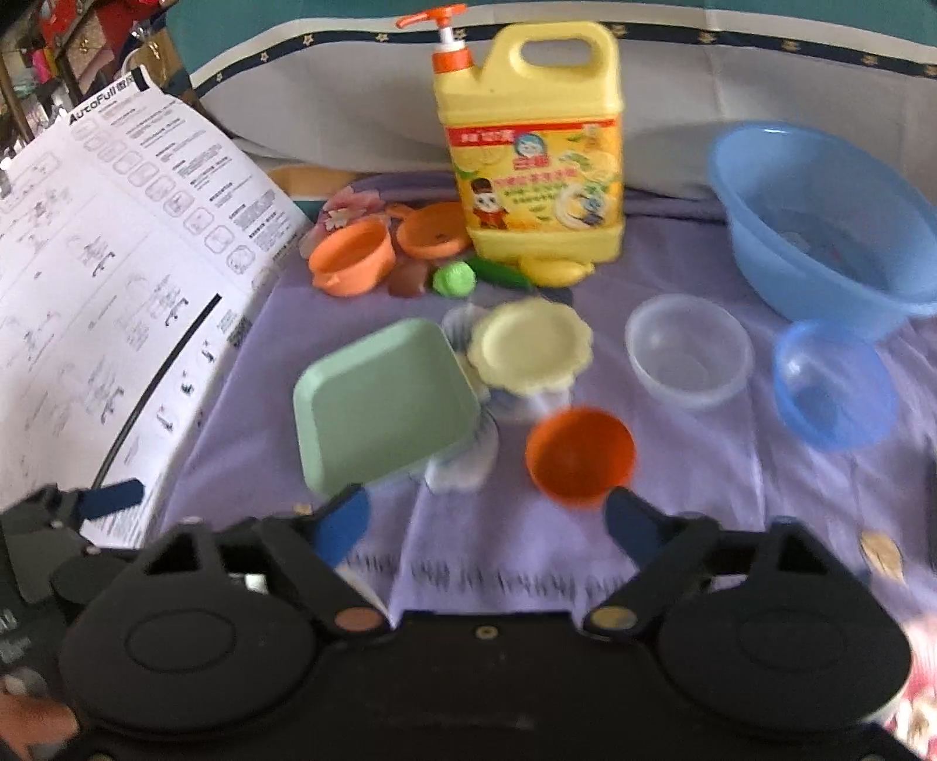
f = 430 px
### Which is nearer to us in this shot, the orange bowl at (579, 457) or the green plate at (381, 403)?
orange bowl

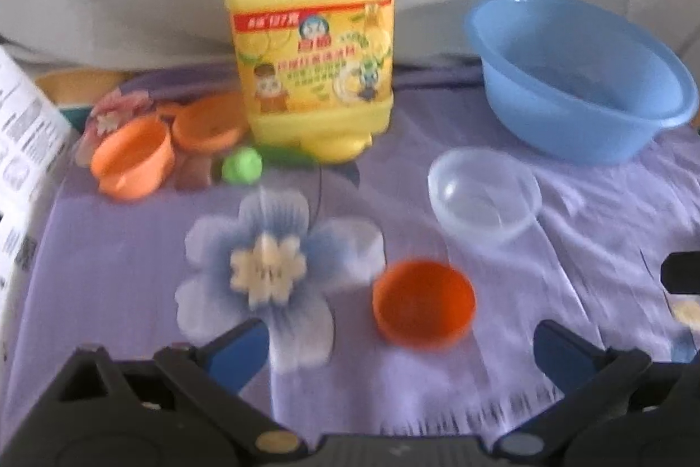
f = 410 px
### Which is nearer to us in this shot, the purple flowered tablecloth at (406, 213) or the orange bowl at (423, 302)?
orange bowl

